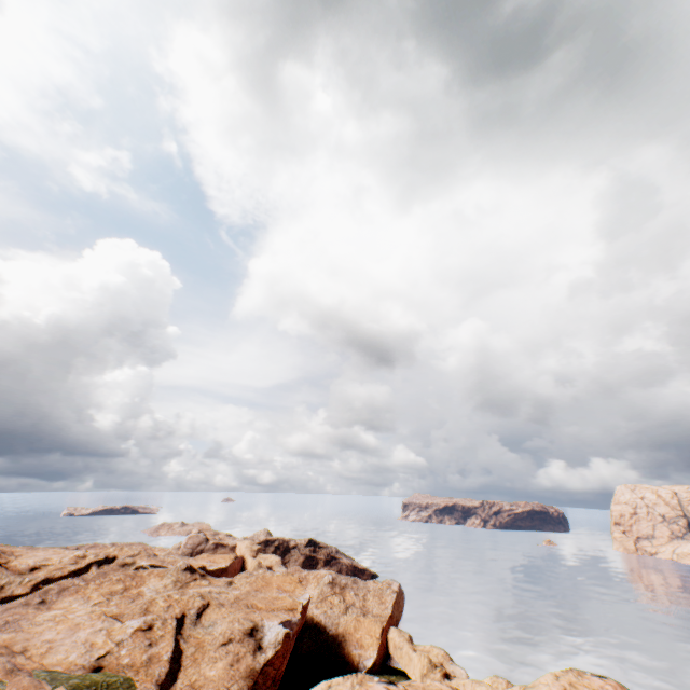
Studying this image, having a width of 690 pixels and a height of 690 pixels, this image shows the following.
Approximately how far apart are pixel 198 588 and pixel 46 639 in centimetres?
2092

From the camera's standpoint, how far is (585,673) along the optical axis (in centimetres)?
3484

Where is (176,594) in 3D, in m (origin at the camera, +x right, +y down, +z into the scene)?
(-21.08, 31.18, 43.09)

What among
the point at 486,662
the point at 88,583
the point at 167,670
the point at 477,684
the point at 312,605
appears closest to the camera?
the point at 167,670

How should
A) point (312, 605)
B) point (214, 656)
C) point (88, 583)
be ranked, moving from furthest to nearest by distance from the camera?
point (312, 605) > point (88, 583) > point (214, 656)

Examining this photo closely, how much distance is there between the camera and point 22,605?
41.4 m

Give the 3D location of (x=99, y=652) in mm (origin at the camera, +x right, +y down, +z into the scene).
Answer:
(-22928, 28773, 32250)

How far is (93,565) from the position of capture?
63.8 meters

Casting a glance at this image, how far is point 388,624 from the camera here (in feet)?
179

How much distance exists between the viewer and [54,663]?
98.2 ft

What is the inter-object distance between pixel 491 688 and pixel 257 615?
1152 inches

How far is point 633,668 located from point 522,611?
79.6 ft

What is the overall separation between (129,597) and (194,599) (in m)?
13.6

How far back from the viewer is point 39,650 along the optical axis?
31656mm

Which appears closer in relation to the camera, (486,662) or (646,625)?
(486,662)

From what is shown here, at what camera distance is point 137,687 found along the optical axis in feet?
94.3

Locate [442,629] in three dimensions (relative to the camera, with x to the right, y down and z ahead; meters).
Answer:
(18.77, 54.66, 66.38)

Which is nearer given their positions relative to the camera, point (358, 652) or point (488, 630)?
point (358, 652)

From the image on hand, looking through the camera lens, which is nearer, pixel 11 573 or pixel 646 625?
pixel 11 573

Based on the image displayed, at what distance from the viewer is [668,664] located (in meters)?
56.5

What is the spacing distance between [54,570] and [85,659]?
132ft

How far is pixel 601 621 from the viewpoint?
73.1 m

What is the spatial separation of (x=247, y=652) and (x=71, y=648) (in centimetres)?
1619
